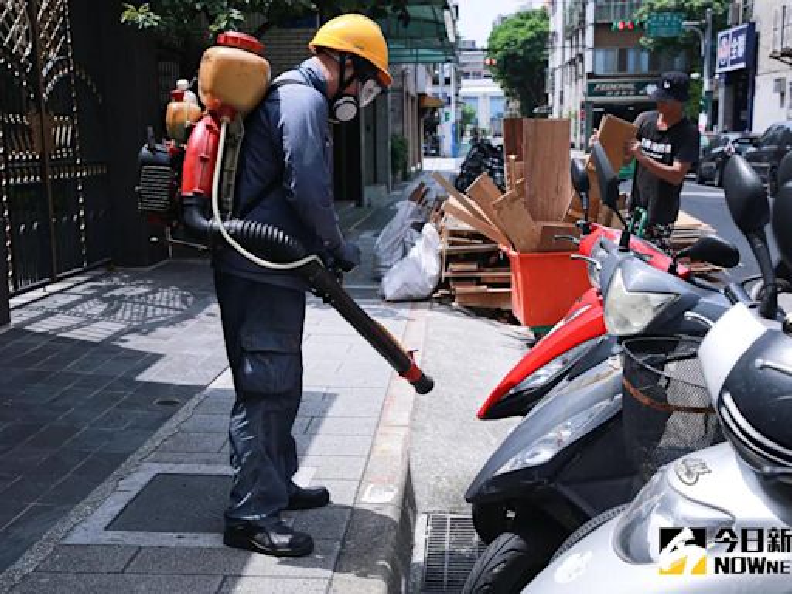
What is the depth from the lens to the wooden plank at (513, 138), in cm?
814.1
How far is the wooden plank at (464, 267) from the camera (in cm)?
799.2
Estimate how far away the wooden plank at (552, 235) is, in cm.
685.2
